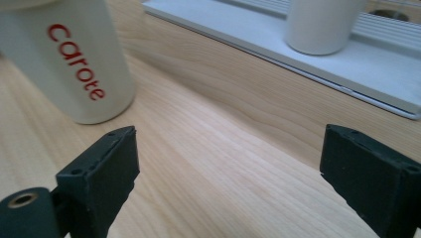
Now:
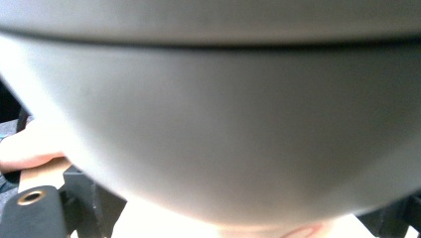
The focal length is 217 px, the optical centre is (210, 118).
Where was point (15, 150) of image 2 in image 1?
out of view
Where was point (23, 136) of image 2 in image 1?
out of view
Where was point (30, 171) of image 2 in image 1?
out of view
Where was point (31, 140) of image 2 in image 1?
out of view
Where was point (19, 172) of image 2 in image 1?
out of view
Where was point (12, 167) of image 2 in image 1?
out of view
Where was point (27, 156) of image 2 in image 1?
out of view
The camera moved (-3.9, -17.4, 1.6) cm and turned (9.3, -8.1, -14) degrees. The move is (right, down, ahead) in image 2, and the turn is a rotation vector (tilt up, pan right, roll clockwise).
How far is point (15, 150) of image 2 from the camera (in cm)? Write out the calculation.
In image 1: out of view, so can't triangulate
Depth by eye ≈ 29.2 cm
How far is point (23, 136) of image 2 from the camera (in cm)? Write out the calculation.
In image 1: out of view, so can't triangulate
Depth by eye ≈ 29.9 cm
